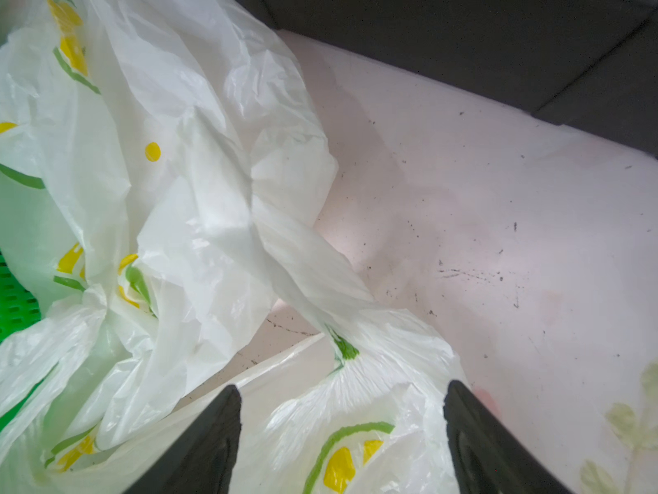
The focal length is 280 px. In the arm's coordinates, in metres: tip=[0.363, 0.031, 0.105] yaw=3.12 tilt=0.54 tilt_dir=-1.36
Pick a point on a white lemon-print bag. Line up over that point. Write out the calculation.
White lemon-print bag: pixel (152, 167)
Spot straight below the gripper: (359, 332)
Gap right in the picture: about -0.118 m
Gap up in the picture: about 0.093 m
Picture right, in the arm's axes = (cos(yaw), sin(yaw)) = (cos(3.12), sin(3.12)) = (-1.000, 0.022)
Picture up, in the arm's axes = (-sin(yaw), cos(yaw)) = (-0.022, -1.000)
Move = gap right * picture right + gap up * picture up = -0.118 * (-1.000, 0.022) + 0.093 * (-0.022, -1.000) = (0.116, -0.096) m
Target = tip + move = (0.363, 0.031) + (0.116, -0.096) = (0.479, -0.065) m
Distance to move = sqrt(0.116^2 + (-0.096)^2) = 0.151 m
Lined up before moving (within 0.02 m)? 0.151 >= 0.02, so no
